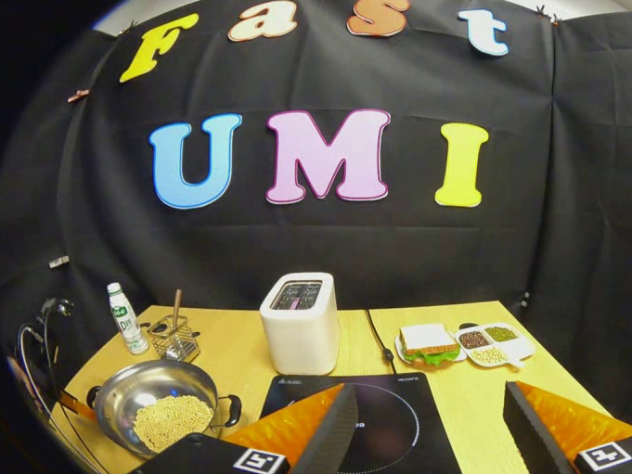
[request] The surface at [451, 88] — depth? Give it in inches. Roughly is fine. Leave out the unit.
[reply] 31
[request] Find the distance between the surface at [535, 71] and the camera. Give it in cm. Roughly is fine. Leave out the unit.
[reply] 72
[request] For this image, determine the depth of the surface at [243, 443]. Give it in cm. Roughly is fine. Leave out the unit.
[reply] 9
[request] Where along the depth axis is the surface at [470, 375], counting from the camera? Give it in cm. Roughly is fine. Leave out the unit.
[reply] 44
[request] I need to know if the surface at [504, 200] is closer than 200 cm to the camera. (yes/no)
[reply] Yes
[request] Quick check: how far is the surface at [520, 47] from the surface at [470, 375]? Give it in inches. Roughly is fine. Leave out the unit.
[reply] 48
